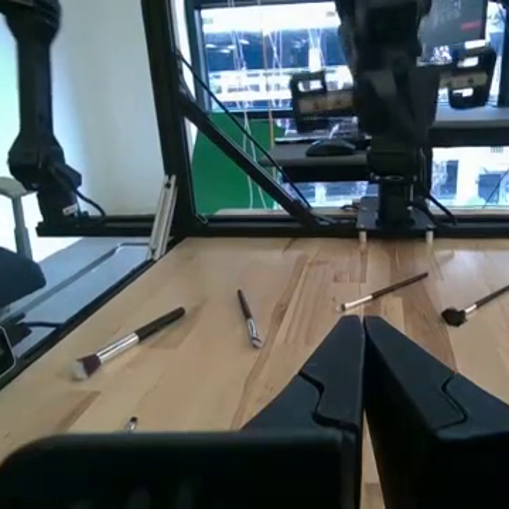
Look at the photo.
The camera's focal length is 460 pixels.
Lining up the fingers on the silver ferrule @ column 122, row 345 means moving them 21.1 centimeters to the left and 18.7 centimeters down.
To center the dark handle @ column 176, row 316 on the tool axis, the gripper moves 17.6 centimeters to the left and 18.7 centimeters down.
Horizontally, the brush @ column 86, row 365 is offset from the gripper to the left.
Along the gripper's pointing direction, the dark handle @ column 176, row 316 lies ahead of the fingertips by 35.6 centimeters.
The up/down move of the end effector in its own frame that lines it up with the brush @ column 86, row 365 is 18.3 centimeters down.
